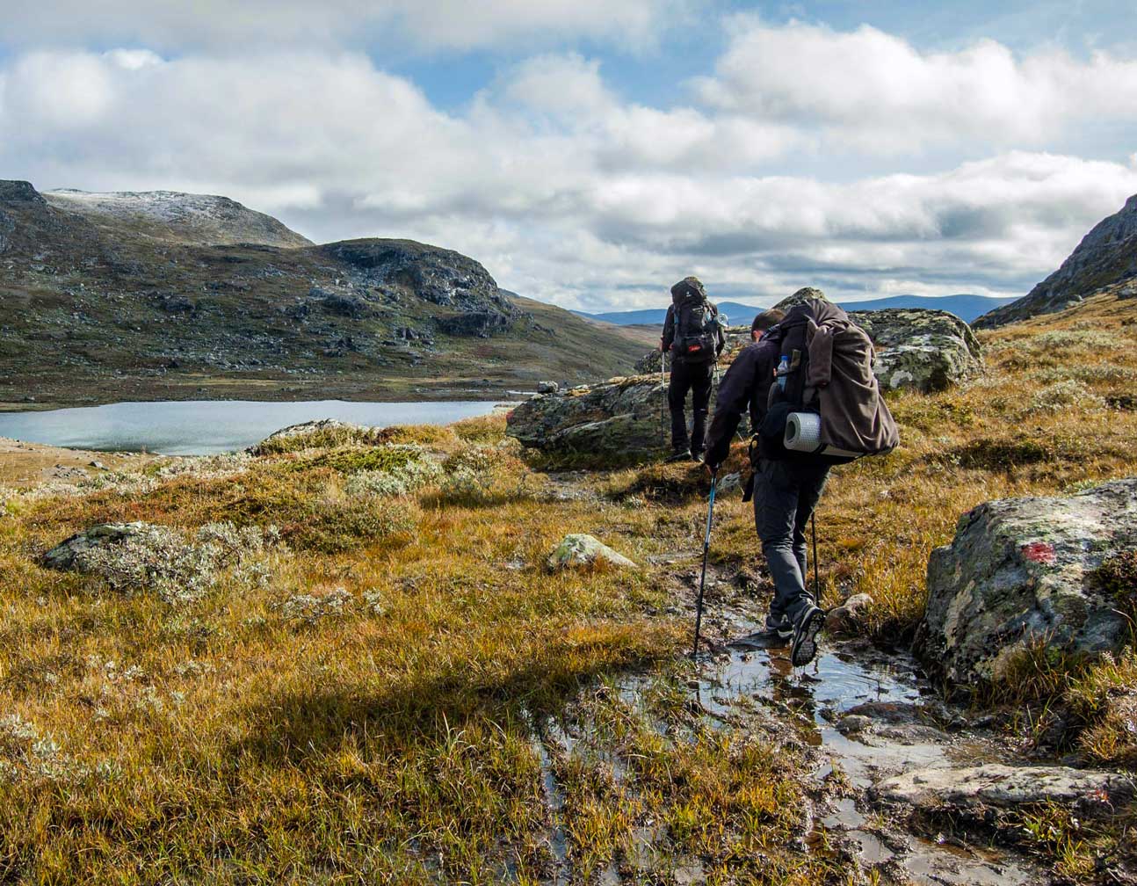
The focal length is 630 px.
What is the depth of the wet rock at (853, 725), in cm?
476.6
